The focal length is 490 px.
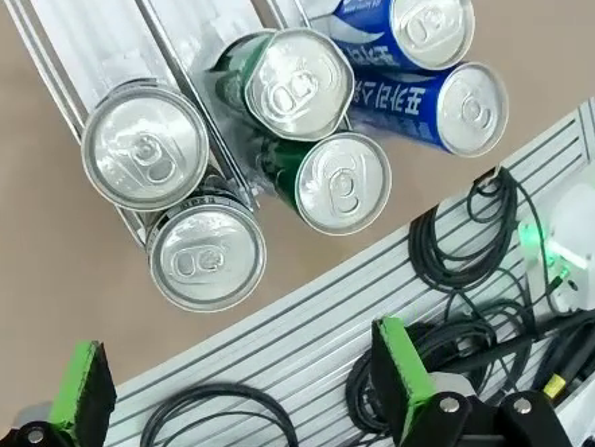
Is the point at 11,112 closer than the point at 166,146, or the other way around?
the point at 166,146

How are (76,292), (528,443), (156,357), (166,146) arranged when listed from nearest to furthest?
(528,443), (166,146), (76,292), (156,357)

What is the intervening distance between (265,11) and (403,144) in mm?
159

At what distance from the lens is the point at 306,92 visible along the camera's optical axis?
212 mm

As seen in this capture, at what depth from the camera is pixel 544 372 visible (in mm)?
788

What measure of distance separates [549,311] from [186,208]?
0.72 meters

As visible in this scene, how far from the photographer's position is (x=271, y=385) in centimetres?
61.4

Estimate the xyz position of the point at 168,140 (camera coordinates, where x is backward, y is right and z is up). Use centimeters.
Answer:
(-19.4, -5.3, 3.4)

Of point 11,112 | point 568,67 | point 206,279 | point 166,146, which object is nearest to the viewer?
point 166,146

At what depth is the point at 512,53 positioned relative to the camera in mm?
410

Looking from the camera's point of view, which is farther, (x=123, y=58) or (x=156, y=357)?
(x=156, y=357)

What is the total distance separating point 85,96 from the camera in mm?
300

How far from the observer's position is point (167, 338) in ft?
1.26

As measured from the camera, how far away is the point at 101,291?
0.35 metres

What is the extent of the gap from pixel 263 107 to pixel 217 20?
14.3cm

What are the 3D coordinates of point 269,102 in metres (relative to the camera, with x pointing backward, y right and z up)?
(-0.208, -0.012, 0.052)

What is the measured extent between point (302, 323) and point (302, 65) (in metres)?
0.43

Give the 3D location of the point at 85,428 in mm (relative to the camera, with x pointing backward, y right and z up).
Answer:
(-105, -51, -51)

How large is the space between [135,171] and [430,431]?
0.15m

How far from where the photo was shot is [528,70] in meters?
0.42

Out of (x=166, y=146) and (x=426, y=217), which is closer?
(x=166, y=146)

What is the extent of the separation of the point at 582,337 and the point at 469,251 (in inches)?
14.43

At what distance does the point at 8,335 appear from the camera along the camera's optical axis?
0.34m
